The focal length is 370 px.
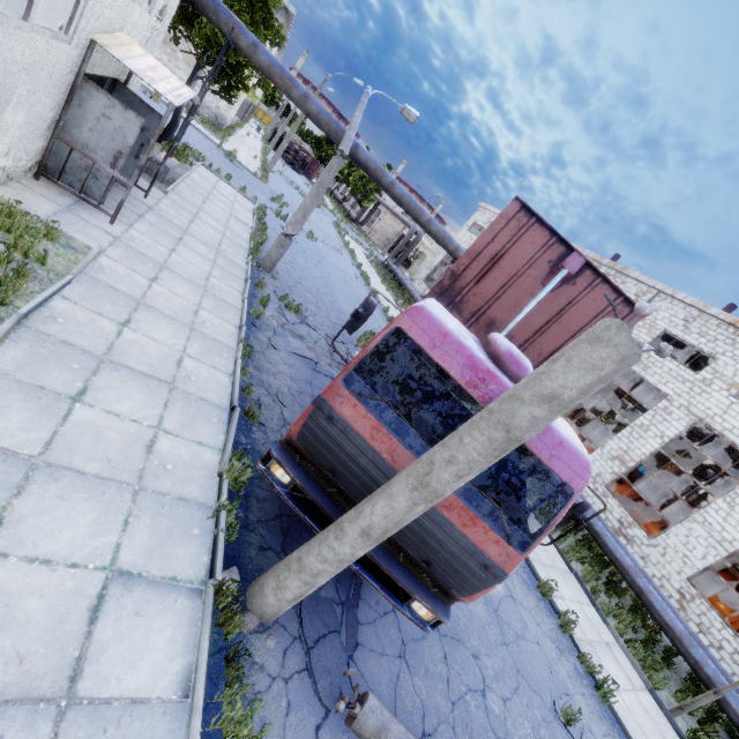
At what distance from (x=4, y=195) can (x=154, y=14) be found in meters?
5.94

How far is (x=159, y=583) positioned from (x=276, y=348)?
620 cm

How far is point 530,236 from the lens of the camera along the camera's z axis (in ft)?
21.7

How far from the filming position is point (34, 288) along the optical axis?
5555mm

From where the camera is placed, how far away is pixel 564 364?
2688 millimetres

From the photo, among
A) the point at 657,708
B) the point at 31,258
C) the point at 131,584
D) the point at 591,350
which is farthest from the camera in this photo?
the point at 657,708

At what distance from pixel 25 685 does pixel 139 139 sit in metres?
11.3

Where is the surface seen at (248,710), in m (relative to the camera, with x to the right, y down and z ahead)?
(-1.04, 2.94, 3.19)

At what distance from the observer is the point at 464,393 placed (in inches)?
436

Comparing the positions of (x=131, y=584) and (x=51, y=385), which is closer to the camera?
(x=131, y=584)

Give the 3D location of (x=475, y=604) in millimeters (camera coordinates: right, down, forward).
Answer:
(2069, 4601, 7234)

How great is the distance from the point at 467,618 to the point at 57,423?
713 centimetres

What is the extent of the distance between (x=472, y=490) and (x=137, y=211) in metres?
10.8

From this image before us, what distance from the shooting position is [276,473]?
4.44 metres

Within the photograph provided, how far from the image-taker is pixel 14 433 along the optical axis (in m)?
3.91

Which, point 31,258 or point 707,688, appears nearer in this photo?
point 31,258

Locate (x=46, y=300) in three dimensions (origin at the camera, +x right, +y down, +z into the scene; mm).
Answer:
(-4828, -1028, 5527)

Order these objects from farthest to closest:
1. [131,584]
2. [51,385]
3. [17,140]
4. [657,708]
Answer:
[657,708], [17,140], [51,385], [131,584]

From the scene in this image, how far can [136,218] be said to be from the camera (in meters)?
9.45

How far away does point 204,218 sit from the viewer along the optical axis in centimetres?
1295

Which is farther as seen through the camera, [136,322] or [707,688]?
[707,688]

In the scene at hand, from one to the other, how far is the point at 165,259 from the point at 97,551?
725 centimetres

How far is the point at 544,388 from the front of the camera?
8.96 feet
